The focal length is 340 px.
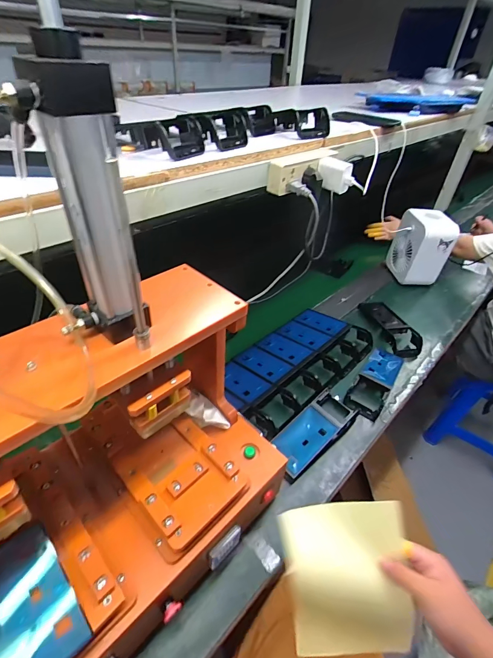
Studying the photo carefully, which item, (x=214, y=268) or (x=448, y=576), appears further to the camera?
(x=214, y=268)

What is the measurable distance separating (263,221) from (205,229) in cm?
32.2

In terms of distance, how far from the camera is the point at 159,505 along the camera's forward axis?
40.0 centimetres

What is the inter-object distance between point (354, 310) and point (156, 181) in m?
0.771

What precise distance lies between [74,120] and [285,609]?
2.147 ft

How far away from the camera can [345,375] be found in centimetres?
82.2

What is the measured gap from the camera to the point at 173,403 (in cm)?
37.3

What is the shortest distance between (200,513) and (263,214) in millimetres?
1488

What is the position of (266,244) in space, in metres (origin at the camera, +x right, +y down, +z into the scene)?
(0.101, -0.422, 1.690)

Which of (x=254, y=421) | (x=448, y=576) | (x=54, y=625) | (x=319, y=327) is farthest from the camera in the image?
(x=319, y=327)

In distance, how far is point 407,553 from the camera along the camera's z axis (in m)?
0.437

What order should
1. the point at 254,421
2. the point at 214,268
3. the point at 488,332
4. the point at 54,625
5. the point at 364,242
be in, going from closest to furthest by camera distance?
1. the point at 54,625
2. the point at 254,421
3. the point at 488,332
4. the point at 364,242
5. the point at 214,268

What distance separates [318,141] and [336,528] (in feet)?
2.177

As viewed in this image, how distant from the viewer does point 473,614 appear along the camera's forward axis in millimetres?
383

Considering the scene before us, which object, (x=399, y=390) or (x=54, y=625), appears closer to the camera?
(x=54, y=625)

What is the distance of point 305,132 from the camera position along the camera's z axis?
661mm

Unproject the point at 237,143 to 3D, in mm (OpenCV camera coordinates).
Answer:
(-16, -310, 564)

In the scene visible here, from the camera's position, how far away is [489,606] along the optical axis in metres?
0.750

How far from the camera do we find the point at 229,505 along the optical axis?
0.426 metres

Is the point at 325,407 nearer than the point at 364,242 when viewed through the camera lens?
Yes

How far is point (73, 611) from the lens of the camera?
328mm

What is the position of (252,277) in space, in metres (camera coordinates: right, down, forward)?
(0.033, -0.268, 1.769)

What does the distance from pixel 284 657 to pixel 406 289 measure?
1057 mm
